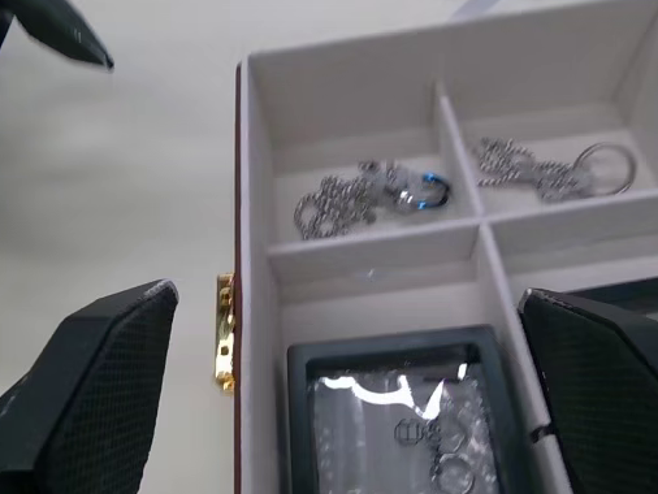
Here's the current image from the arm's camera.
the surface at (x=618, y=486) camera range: 75 millimetres.
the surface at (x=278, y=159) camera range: 234 millimetres.
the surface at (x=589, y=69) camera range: 211 millimetres.
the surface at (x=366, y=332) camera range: 194 millimetres.
